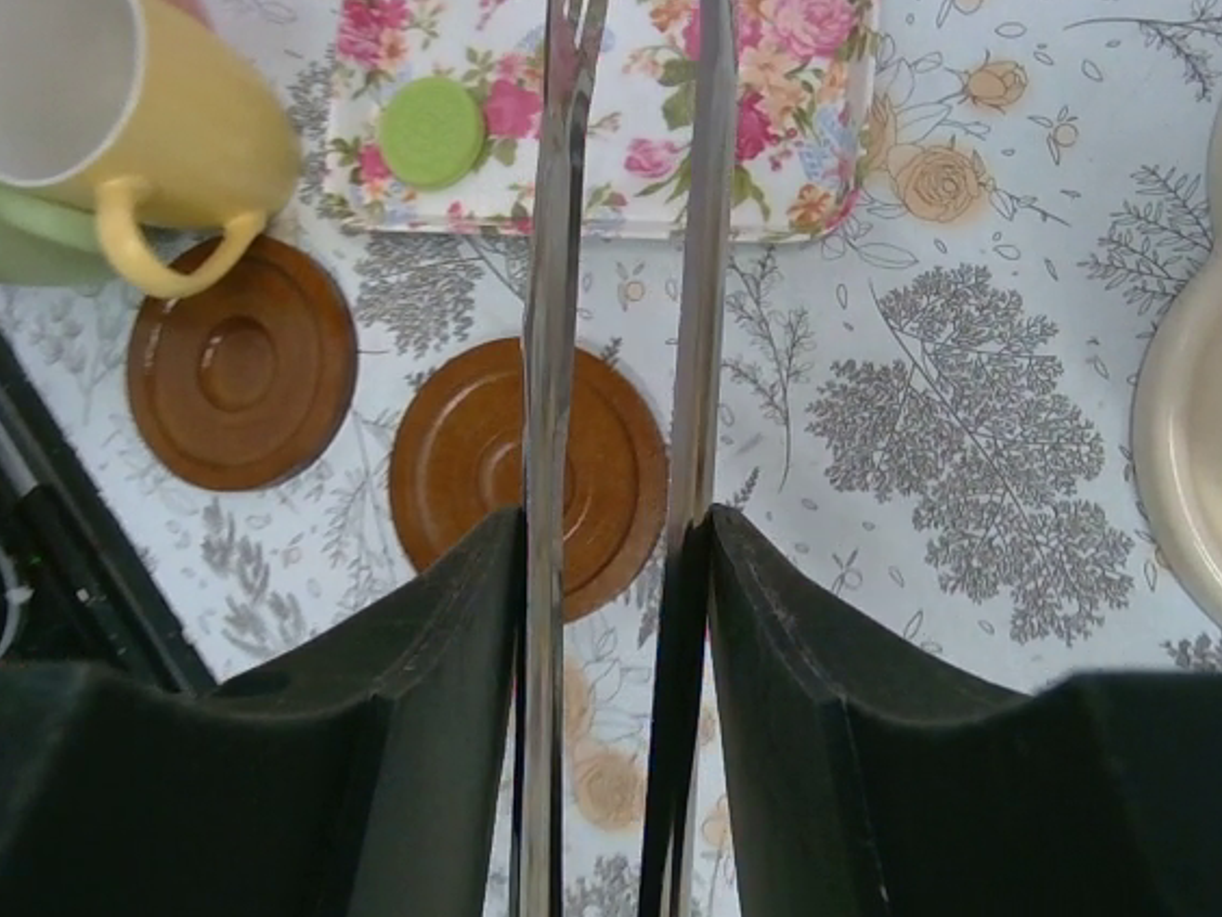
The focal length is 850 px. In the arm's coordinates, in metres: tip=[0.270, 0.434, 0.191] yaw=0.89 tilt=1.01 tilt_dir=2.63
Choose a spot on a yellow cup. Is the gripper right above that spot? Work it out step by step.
Yellow cup: at (94, 98)
Going straight down, the gripper lands at: (740, 522)
Error right in the picture ≈ -0.209 m
Error up in the picture ≈ 0.146 m
Picture right, in the arm's axes = (cos(yaw), sin(yaw)) = (cos(0.89), sin(0.89)) = (0.629, 0.777)
Picture up, in the arm's axes = (-sin(yaw), cos(yaw)) = (-0.777, 0.629)
Move = error right * picture right + error up * picture up = -0.209 * (0.629, 0.777) + 0.146 * (-0.777, 0.629) = (-0.245, -0.071) m
Target = tip + move = (0.270, 0.434) + (-0.245, -0.071) = (0.025, 0.363) m
Length of the move = sqrt((-0.245)^2 + (-0.071)^2) = 0.255 m
Lined up (within 0.02 m)? 0.255 >= 0.02, so no
